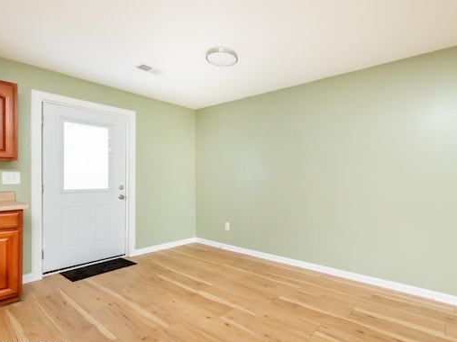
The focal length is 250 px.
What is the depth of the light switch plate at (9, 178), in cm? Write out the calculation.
Opposite edges: (1, 178), (20, 178)
Real size ≈ 20.7 cm
Apparent size = 20 − 1 = 19 px
Distance = focal length × real size ÷ apparent size = 250 × 20.7 ÷ 19 = 272.4 cm
